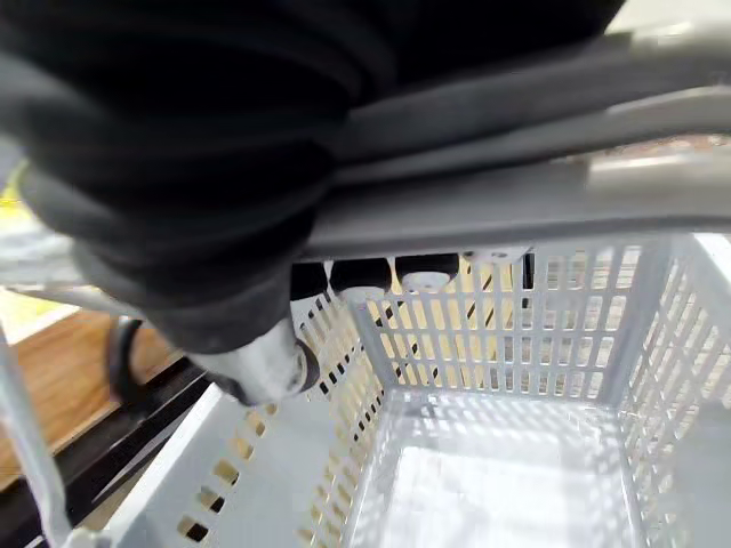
Camera-to-spot at (617, 299) range, in centimeters?
=> roughly 23.9 cm
Measure how much further back the spot at (594, 420) is relative to the spot at (222, 400). Report lengths in centimeters.
=> roughly 12.9 cm
Find the distance between the spot at (355, 500) and the camera. Report lengths in centimeters.
=> roughly 30.4 cm
depth from camera for the spot at (611, 285)
Report lengths in centimeters.
=> roughly 23.5 cm
Determine whether the spot at (631, 474) is positioned at a distance of less than 62 cm from the camera. (yes/no)
=> yes
50 cm — is the spot at (573, 397) closer than that to the camera? (yes/no)
=> yes
Can you estimate how far the spot at (355, 500) is from the spot at (611, 285), in centimeters?
=> roughly 26.7 cm
